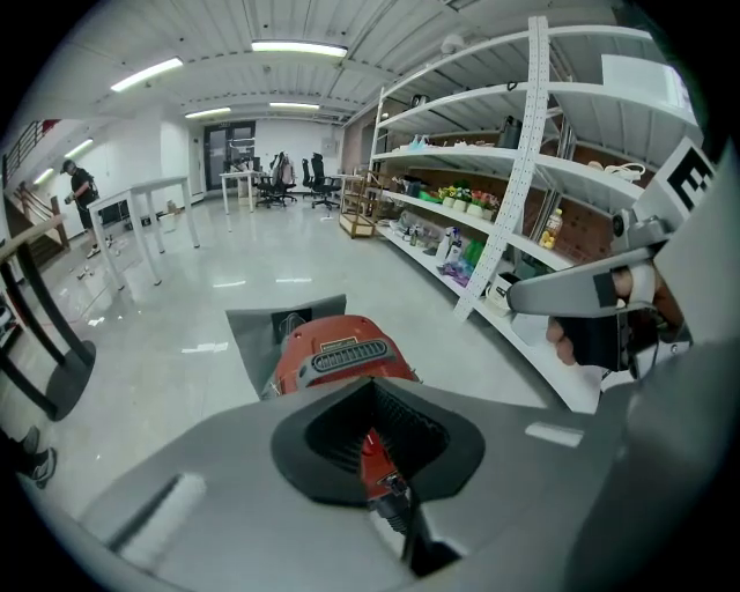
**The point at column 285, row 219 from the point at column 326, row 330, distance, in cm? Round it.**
281

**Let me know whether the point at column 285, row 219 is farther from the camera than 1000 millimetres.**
yes

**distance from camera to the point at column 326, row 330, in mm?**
279

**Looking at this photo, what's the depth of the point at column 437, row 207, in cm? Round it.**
111

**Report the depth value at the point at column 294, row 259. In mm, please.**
1402

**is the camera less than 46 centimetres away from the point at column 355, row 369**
yes

